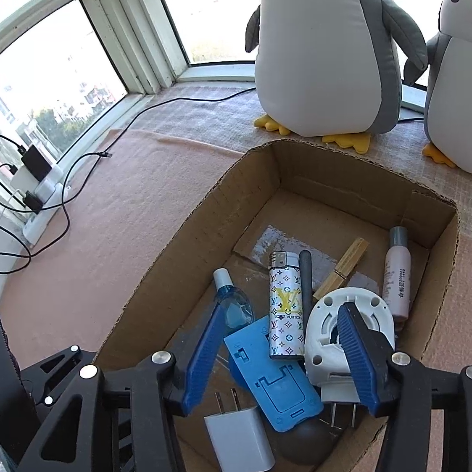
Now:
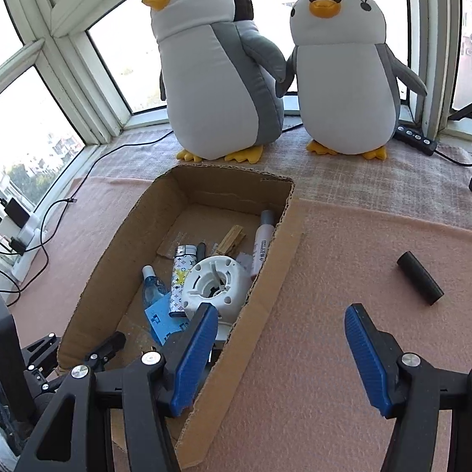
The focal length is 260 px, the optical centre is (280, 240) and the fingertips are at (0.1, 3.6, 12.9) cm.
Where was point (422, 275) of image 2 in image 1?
out of view
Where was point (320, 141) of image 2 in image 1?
[441, 148]
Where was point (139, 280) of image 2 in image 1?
[205, 284]
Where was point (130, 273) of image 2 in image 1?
[197, 276]
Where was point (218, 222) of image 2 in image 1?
[323, 224]
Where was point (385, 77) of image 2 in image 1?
out of view
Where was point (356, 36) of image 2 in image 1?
out of view
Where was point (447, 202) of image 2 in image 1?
out of view
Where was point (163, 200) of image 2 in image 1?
[253, 181]
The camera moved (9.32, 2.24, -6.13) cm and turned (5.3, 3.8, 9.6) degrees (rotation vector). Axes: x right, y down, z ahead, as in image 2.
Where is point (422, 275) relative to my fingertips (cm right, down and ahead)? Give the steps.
Same point in image 1: out of view, so can't triangulate
Estimated depth ≈ 19.8 cm
Right of the camera ≈ 12.1 cm
Down from the camera ≈ 2.9 cm
Offset = (right, down, depth) - fingertips = (12.1, 2.9, 19.8) - (0.1, 3.6, 12.9) = (12.0, -0.7, 6.9) cm
Would closing now pinch that exact spot? no
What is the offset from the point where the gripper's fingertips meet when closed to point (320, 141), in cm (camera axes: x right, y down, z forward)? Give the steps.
Same point in image 1: (441, 148)
Lens distortion: too large to triangulate
Estimated depth ≈ 30.5 cm
Right of the camera ≈ 5.0 cm
Down from the camera ≈ -12.4 cm
Offset = (right, down, depth) - fingertips = (5.0, -12.4, 30.5) - (0.1, 3.6, 12.9) = (4.9, -16.0, 17.6) cm
Would closing now pinch that exact spot? no
